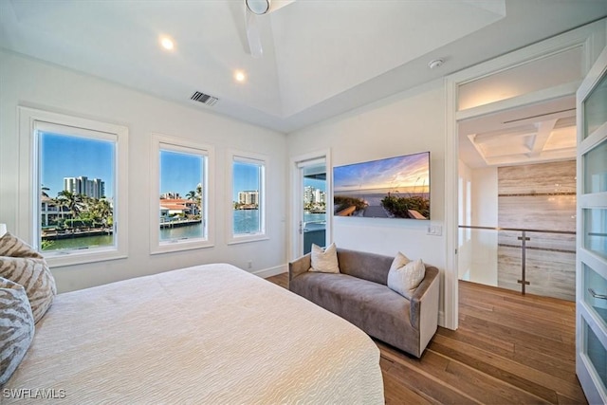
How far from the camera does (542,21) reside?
1721 millimetres

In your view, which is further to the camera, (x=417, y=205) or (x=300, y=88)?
(x=300, y=88)

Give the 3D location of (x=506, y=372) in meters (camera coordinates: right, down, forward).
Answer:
(1.66, 1.38, 1.75)

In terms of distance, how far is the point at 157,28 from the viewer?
2.19 meters

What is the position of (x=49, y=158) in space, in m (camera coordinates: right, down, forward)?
(-2.79, -0.48, 2.36)

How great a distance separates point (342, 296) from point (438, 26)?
9.19 ft

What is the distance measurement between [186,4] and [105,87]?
4.60ft

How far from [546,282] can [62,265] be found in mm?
6671

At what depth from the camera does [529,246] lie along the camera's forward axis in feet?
12.6

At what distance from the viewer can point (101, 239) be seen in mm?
2631

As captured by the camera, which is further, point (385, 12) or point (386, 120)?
point (386, 120)

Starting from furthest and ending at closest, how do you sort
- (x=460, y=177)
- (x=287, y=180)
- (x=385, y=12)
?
(x=460, y=177), (x=287, y=180), (x=385, y=12)

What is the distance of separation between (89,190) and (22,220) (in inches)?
23.2

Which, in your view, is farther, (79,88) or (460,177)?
(460,177)

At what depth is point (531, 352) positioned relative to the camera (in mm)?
1979

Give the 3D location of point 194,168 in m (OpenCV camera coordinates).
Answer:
(-1.69, -0.53, 3.36)

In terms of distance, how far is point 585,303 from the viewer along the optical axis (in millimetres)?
1632

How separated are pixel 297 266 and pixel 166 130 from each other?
2636 mm

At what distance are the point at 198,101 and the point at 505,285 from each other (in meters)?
5.63

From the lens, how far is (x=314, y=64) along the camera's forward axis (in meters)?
2.76

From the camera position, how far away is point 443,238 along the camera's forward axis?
97.1 inches

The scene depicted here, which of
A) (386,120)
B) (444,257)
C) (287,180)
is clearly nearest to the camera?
(444,257)

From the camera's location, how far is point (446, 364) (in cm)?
186
